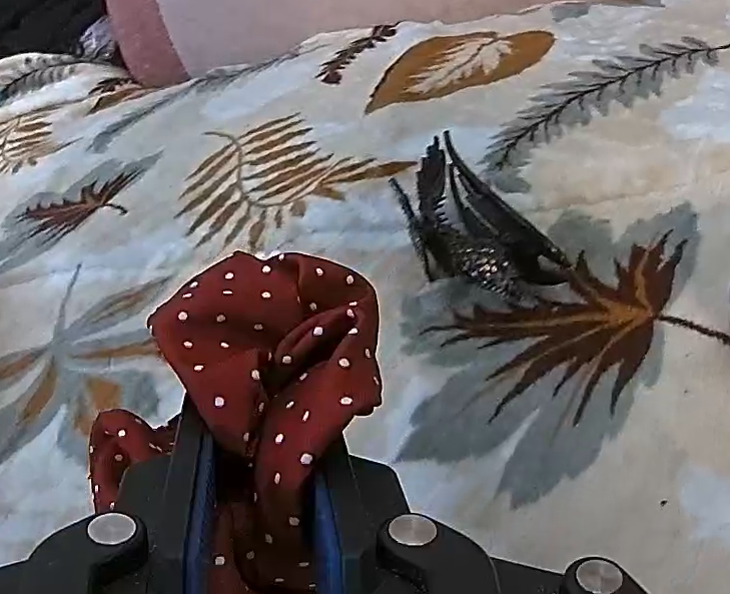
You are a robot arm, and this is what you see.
depth reading for pixel <594, 520> (cm) = 18
pixel <673, 50>-pixel <552, 323> closer to camera = pixel <552, 323>
lens-to-pixel <307, 251> distance (cm) = 32
which nearer pixel <651, 253> vs pixel <282, 461> = pixel <282, 461>
